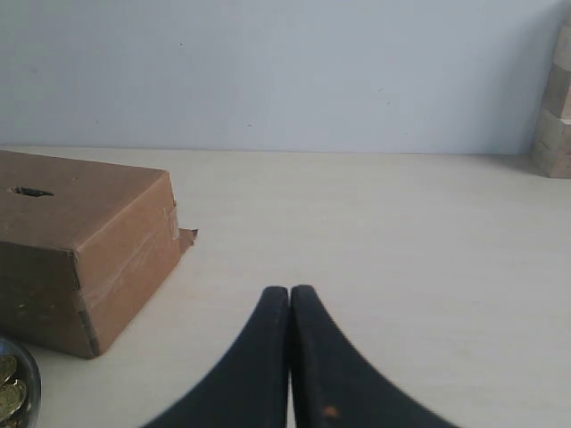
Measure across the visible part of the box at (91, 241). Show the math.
True size ~ 17.1 cm
Opposite edges: (78, 356), (101, 162)
Size in the image = sqrt((101 - 78)**2 + (356 - 162)**2) = 195 px
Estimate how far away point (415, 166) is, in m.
0.646
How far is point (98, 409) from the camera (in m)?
0.312
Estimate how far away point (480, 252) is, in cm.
46.0
